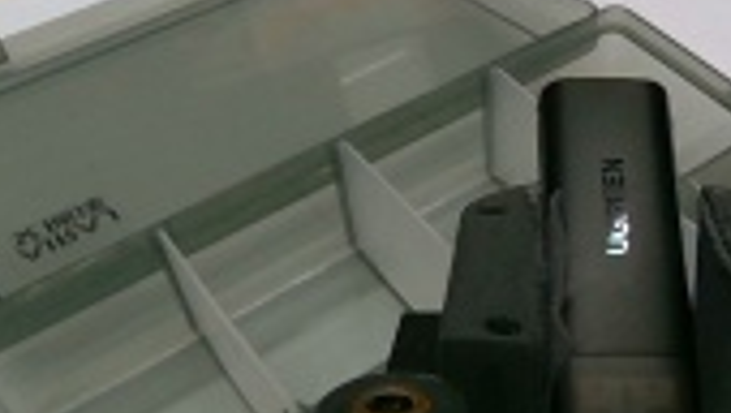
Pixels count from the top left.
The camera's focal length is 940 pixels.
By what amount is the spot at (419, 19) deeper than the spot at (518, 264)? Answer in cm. 24.4 cm.
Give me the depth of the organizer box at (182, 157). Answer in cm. 29.9 cm.
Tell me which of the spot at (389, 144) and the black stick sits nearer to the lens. The black stick.
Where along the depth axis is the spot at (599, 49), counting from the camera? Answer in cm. 27.2 cm.
